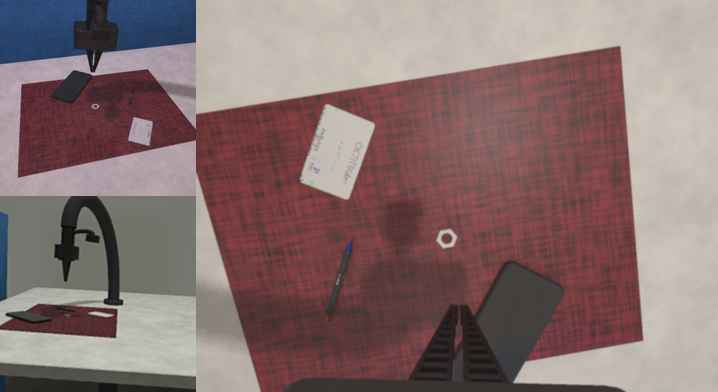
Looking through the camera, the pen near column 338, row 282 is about 0.255 meters away.
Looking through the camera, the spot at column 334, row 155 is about 0.246 meters away.
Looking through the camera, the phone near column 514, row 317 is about 0.265 meters away.
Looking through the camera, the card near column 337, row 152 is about 0.246 meters away.
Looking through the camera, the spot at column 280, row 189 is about 0.249 meters away.
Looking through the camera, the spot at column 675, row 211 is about 0.267 meters away.
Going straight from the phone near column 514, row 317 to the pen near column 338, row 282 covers 0.198 meters.
